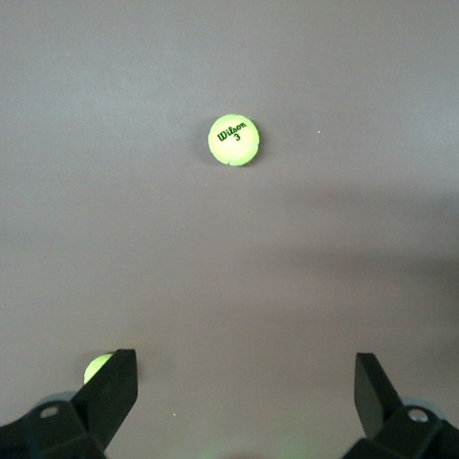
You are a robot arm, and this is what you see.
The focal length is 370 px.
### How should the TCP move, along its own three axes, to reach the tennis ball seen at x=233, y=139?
3.7 centimeters to the left, 15.6 centimeters up and 33.0 centimeters forward.

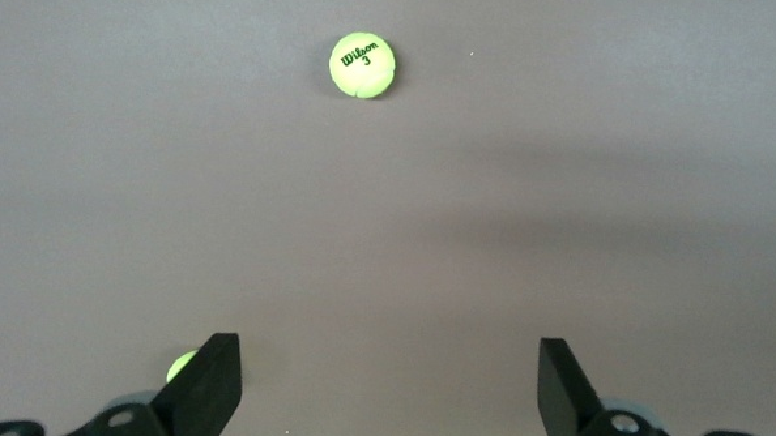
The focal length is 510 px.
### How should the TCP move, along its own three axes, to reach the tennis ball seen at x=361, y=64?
5.2 centimeters to the left, 14.3 centimeters up and 36.3 centimeters forward.

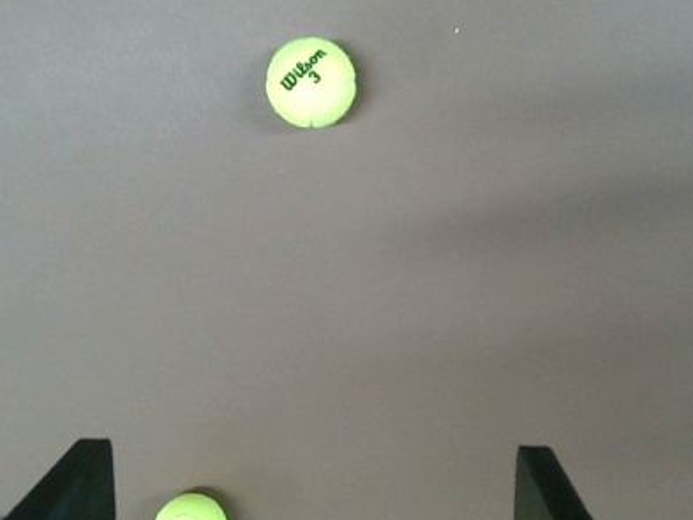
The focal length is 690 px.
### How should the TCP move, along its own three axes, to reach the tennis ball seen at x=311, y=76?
2.5 centimeters to the left, 14.2 centimeters up and 35.1 centimeters forward.

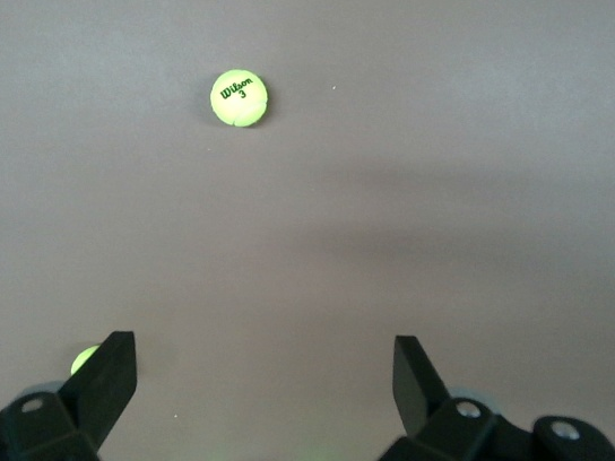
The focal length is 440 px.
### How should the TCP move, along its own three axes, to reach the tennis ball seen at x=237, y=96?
5.5 centimeters to the left, 14.6 centimeters up and 36.2 centimeters forward.

